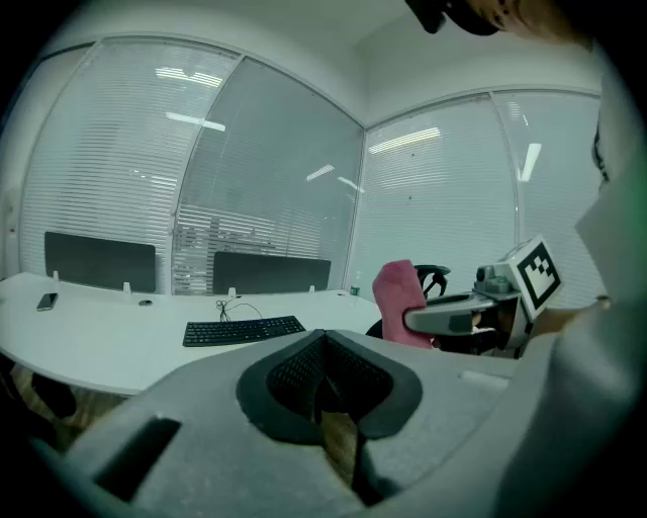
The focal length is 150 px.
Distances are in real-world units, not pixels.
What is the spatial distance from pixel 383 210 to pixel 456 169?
58.4 centimetres

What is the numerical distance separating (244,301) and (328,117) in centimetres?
150.0

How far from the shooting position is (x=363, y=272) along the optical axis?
4.019ft

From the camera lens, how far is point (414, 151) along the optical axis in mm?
899

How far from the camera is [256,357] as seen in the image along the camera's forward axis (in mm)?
66

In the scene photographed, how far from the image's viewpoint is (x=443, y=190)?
2.526 feet

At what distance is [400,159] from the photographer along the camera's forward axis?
992 mm

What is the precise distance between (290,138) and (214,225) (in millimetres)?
749

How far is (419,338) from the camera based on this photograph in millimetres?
152

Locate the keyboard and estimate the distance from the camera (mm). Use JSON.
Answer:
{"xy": [244, 330], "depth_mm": 492}

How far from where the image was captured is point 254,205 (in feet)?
2.708

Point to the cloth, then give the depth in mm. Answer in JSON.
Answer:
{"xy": [398, 298], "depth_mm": 169}

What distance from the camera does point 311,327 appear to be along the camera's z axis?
641mm

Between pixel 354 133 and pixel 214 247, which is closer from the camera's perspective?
pixel 214 247

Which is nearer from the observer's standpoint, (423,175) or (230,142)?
(230,142)

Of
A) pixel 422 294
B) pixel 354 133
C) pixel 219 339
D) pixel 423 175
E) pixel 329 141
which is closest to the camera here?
pixel 422 294

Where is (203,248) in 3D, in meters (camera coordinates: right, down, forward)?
(-0.641, -0.044, 0.689)

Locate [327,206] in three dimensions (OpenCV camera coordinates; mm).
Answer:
(22, -385, 1146)

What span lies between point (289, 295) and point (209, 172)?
875 millimetres
